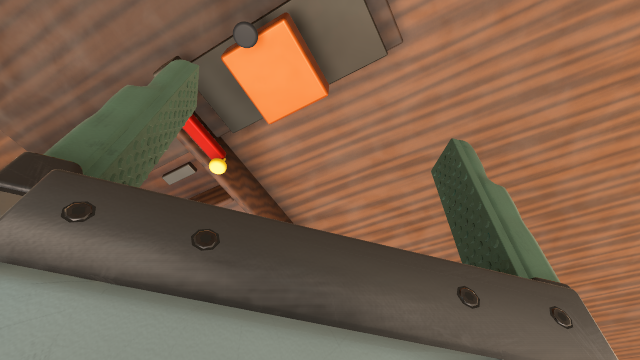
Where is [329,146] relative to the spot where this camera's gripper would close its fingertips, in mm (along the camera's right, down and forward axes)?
(11, -22, 338)

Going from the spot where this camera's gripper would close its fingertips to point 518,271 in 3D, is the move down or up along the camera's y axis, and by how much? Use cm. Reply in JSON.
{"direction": "down", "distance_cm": 5.1}

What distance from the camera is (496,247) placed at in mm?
106

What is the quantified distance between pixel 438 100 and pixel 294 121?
189 mm

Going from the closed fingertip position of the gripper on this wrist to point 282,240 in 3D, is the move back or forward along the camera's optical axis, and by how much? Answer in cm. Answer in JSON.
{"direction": "back", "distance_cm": 8.7}

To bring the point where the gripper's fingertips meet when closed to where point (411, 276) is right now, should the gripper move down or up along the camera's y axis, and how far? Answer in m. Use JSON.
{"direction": "down", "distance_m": 0.044}

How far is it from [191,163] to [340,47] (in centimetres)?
27.4

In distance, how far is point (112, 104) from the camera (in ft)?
0.33

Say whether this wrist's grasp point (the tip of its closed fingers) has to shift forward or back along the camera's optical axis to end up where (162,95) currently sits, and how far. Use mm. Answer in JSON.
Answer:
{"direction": "back", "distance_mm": 38}

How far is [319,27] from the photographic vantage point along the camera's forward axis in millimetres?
365

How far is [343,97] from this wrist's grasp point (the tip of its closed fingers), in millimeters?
302

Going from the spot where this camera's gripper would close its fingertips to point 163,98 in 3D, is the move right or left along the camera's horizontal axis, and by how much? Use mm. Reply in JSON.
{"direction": "left", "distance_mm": 53}

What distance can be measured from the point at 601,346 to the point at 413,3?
37.7 centimetres

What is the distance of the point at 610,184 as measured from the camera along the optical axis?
1.662 feet

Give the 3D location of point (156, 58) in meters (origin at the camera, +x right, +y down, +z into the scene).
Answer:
(-0.194, -0.144, 0.407)

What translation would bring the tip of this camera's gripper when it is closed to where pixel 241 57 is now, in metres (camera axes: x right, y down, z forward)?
(-0.081, -0.098, 0.195)

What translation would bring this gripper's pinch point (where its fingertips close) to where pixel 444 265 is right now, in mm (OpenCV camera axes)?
(23, 43, -80)

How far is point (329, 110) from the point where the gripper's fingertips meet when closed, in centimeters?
30.9

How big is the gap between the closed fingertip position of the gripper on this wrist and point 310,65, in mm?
217

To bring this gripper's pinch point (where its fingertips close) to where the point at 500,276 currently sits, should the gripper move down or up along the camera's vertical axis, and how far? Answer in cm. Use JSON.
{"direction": "down", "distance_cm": 4.6}
